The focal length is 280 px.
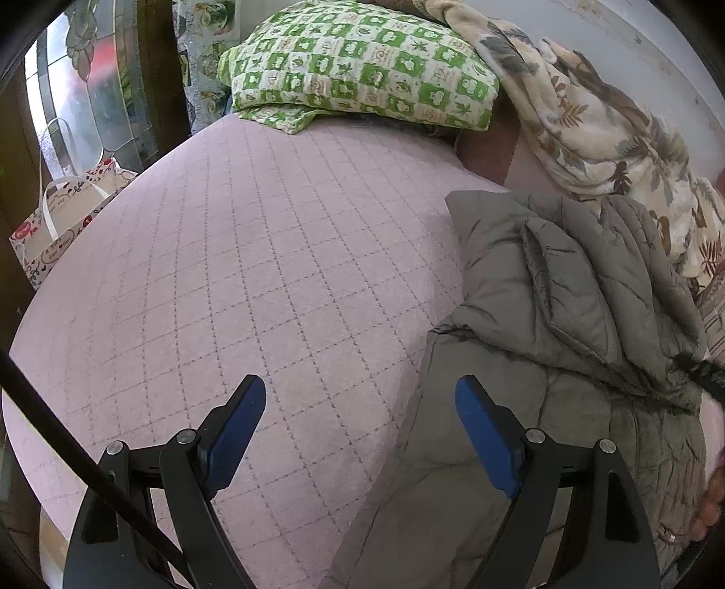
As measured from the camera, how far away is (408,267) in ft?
0.886

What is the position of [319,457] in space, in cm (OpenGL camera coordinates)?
(-2.8, -10.1, -16.2)

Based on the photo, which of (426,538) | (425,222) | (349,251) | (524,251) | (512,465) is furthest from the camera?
(425,222)

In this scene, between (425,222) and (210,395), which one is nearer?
(210,395)

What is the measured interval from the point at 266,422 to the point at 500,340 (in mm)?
175

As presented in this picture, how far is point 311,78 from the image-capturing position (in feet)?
1.146

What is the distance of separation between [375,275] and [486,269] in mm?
101

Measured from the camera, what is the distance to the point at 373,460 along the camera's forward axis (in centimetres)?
16.6

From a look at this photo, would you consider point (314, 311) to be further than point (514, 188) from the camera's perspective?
No

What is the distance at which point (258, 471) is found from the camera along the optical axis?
0.493 feet

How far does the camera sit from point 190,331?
202 millimetres

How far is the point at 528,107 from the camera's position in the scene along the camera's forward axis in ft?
1.018

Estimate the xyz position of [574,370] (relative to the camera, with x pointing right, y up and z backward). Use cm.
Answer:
(18.5, -5.8, -18.5)

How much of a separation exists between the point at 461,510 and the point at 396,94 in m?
0.495

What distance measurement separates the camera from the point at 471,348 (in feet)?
0.622

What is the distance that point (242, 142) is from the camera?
39.1cm

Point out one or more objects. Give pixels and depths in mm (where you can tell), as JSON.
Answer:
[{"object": "scuffed whitish wall", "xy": [653, 50]}, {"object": "green-and-white checked pillow", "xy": [363, 59]}, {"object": "pink quilted bed", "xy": [254, 281], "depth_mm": 239}]

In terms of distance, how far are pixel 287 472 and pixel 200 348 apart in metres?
0.117
